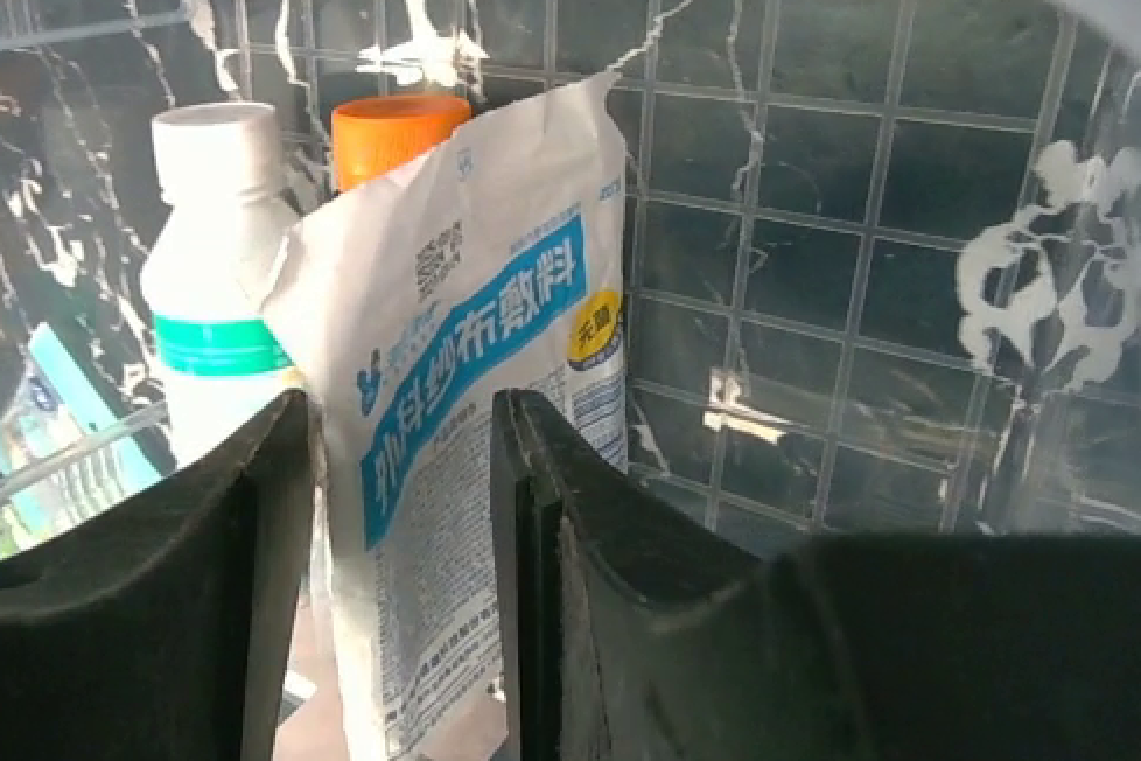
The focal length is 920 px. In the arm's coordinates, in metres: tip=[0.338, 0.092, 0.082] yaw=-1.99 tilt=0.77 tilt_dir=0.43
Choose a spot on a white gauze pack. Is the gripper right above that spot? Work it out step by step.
White gauze pack: at (458, 278)
Where the gripper would land: (402, 403)
Error right in the image ~ -0.001 m
Error up in the image ~ 0.016 m
Image right, in the arm's axes = (cos(yaw), sin(yaw)) = (cos(-1.99), sin(-1.99)) = (-0.407, -0.913)
Image up, in the arm's axes = (-sin(yaw), cos(yaw)) = (0.913, -0.407)
Move = error right * image right + error up * image up = -0.001 * (-0.407, -0.913) + 0.016 * (0.913, -0.407) = (0.015, -0.006) m
New position = tip + move = (0.338, 0.092) + (0.015, -0.006) = (0.353, 0.086) m
Distance to move = sqrt(0.015**2 + (-0.006)**2) = 0.016 m
Lined up (within 0.02 m)? 0.016 < 0.02, so yes
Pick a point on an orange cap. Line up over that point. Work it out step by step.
Orange cap: at (381, 134)
Where the gripper would land: (402, 403)
Error right in the image ~ -0.030 m
Error up in the image ~ 0.035 m
Image right, in the arm's axes = (cos(yaw), sin(yaw)) = (cos(-1.99), sin(-1.99)) = (-0.407, -0.913)
Image up, in the arm's axes = (-sin(yaw), cos(yaw)) = (0.913, -0.407)
Move = error right * image right + error up * image up = -0.030 * (-0.407, -0.913) + 0.035 * (0.913, -0.407) = (0.044, 0.013) m
New position = tip + move = (0.338, 0.092) + (0.044, 0.013) = (0.382, 0.105) m
Distance to move = sqrt(0.044**2 + 0.013**2) = 0.046 m
Lined up to begin with (within 0.02 m)? 0.046 >= 0.02, so no
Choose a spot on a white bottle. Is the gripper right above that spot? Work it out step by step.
White bottle: at (220, 157)
Where the gripper would land: (402, 403)
Error right in the image ~ -0.075 m
Error up in the image ~ 0.023 m
Image right, in the arm's axes = (cos(yaw), sin(yaw)) = (cos(-1.99), sin(-1.99)) = (-0.407, -0.913)
Image up, in the arm's axes = (-sin(yaw), cos(yaw)) = (0.913, -0.407)
Move = error right * image right + error up * image up = -0.075 * (-0.407, -0.913) + 0.023 * (0.913, -0.407) = (0.052, 0.059) m
New position = tip + move = (0.338, 0.092) + (0.052, 0.059) = (0.390, 0.151) m
Distance to move = sqrt(0.052**2 + 0.059**2) = 0.079 m
Lined up (within 0.02 m)? 0.079 >= 0.02, so no
